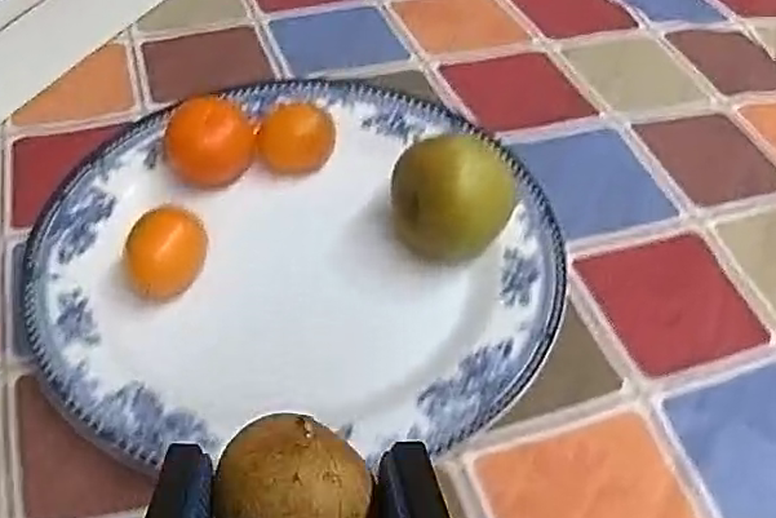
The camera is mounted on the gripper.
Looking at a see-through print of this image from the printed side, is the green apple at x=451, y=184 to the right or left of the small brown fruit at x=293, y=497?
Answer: right
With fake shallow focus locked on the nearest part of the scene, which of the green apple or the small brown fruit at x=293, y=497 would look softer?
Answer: the green apple
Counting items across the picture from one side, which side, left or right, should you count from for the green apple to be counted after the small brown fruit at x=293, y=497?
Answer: left
